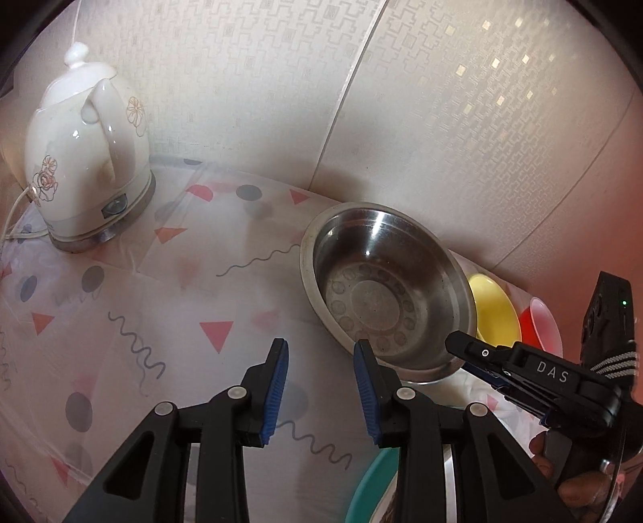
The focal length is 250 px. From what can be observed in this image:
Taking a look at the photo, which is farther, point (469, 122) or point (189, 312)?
point (469, 122)

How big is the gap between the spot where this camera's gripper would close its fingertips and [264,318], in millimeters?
78

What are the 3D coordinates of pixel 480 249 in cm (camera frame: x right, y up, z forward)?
(28.7, 5.6, 37.3)

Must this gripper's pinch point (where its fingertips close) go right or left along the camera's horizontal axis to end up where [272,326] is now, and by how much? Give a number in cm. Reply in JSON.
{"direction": "left", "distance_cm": 3.8}

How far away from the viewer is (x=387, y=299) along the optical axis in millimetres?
245

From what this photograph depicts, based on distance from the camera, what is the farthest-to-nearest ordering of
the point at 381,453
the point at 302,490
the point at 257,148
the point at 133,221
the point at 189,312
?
the point at 257,148, the point at 133,221, the point at 189,312, the point at 381,453, the point at 302,490

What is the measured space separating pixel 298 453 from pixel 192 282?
159 mm

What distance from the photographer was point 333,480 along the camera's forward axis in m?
0.137

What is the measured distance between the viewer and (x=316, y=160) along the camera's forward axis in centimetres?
27.4

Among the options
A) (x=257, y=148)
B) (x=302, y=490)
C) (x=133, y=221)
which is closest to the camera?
(x=302, y=490)

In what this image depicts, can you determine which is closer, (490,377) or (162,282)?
(490,377)

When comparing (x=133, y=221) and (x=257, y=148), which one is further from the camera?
(x=257, y=148)

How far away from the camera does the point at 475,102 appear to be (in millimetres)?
181

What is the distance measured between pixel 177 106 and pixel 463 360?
39.4cm

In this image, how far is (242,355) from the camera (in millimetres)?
172

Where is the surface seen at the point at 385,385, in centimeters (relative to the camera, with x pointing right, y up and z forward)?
(2.4, -3.8, 8.1)

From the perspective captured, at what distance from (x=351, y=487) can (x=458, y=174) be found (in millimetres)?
359

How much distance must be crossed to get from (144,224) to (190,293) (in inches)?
3.96

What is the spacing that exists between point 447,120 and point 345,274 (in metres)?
0.215

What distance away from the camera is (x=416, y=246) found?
0.246m

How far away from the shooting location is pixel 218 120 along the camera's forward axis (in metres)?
0.225

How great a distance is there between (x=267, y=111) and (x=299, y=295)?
20.4cm

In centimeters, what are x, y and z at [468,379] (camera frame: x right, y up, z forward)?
(16.5, -10.9, 22.3)

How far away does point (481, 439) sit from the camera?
50 mm

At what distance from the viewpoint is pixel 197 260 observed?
201 millimetres

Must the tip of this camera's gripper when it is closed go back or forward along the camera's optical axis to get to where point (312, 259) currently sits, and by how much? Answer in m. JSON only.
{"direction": "forward", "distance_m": 0.046}

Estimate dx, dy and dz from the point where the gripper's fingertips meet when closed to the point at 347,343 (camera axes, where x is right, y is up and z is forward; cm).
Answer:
(1.7, -0.4, 1.8)
